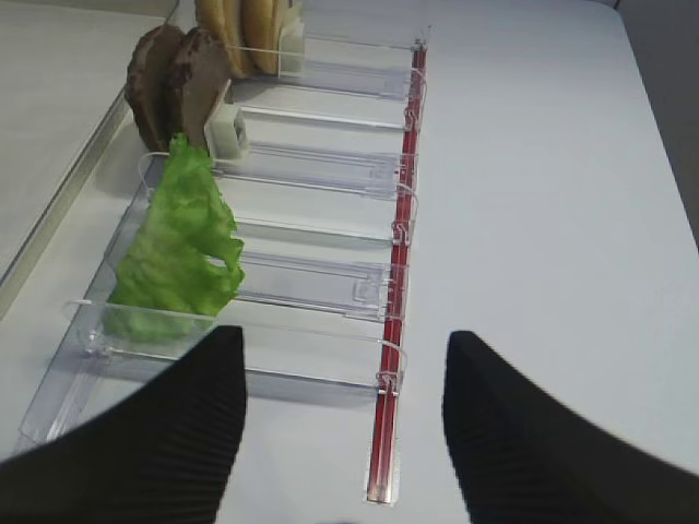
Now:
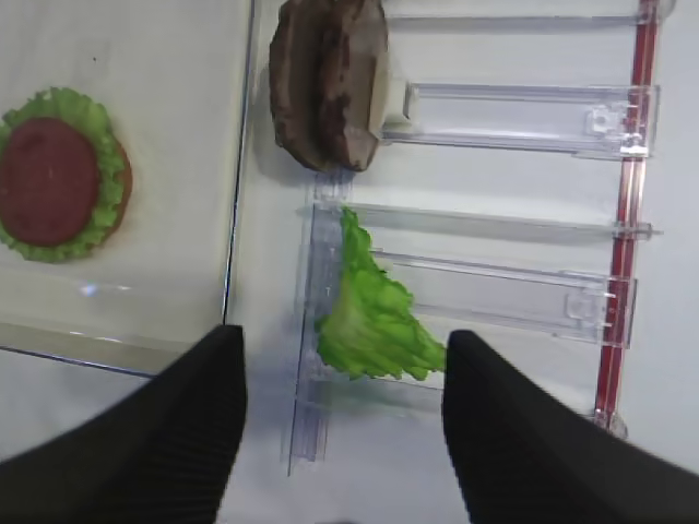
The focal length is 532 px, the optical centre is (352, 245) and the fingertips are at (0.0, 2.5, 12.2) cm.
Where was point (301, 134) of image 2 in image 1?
[148, 95]
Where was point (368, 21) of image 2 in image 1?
[217, 51]
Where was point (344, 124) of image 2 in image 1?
[184, 82]
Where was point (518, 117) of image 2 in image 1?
[323, 169]
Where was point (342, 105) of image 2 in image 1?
[186, 71]
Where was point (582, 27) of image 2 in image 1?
[368, 130]
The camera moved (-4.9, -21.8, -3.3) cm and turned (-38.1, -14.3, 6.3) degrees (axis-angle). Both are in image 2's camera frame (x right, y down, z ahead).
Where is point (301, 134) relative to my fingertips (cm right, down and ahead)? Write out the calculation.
In image 1: (148, 95)
Lens distortion: small
Corrected for the turn = (148, 95) rotated by (38.1, 14.3, -6.3) degrees = (177, -397)
Disparity in y = -397 − 134 = -531 px
Pixels from centre = -397 − 245 = -642 px
Depth = (focal length × move down − pixels from centre × move ahead) ÷ disparity = (532 × (-21.8) − (-642) × (-3.3)) ÷ (-531) = (-11597.6 − 2118.6) ÷ (-531) = -13716.2 ÷ (-531) = 25.8 cm
Right of the camera = (x − centre x) × depth ÷ focal length = (301 − 352) × 25.8 ÷ 532 = -2.5 cm
Down from the camera = (y − centre y) × depth ÷ focal length = (134 − 245) × 25.8 ÷ 532 = -5.4 cm
Offset = (right, down, depth) − fingertips = (-2.5, -5.4, 25.8) − (0.0, 2.5, 12.2) = (-2.5, -7.9, 13.6) cm
Would closing now pinch that exact spot? no
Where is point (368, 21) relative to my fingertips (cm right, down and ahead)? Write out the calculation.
In image 1: (217, 51)
Lens distortion: small
Corrected for the turn = (217, 51) rotated by (38.1, 14.3, -6.3) degrees = (250, -544)
Disparity in y = -544 − 21 = -565 px
Pixels from centre = -544 − 245 = -789 px
Depth = (focal length × move down − pixels from centre × move ahead) ÷ disparity = (532 × (-21.8) − (-789) × (-3.3)) ÷ (-565) = (-11597.6 − 2603.7) ÷ (-565) = -14201.3 ÷ (-565) = 25.1 cm
Right of the camera = (x − centre x) × depth ÷ focal length = (368 − 352) × 25.1 ÷ 532 = 0.8 cm
Down from the camera = (y − centre y) × depth ÷ focal length = (21 − 245) × 25.1 ÷ 532 = -10.6 cm
Offset = (right, down, depth) − fingertips = (0.8, -10.6, 25.1) − (0.0, 2.5, 12.2) = (0.8, -13.1, 12.9) cm
Would closing now pinch that exact spot? no
